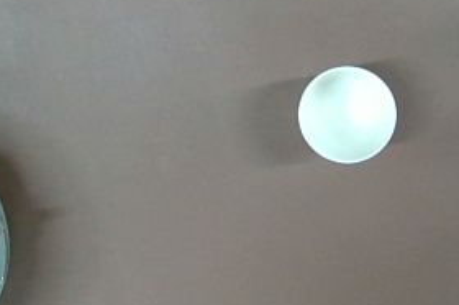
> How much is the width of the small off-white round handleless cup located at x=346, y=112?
7.6 centimeters.
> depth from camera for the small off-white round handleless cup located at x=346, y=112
52.3 centimeters.
